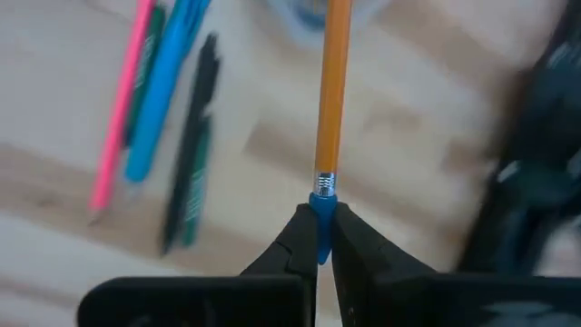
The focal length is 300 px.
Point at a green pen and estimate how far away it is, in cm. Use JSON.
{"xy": [194, 204], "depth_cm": 19.1}
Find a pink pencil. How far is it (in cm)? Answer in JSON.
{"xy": [112, 150], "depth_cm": 17.6}
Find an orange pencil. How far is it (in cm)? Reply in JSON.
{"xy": [338, 25], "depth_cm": 8.7}
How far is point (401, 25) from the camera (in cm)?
22.7
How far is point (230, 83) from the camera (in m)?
0.196
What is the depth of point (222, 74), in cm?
19.4
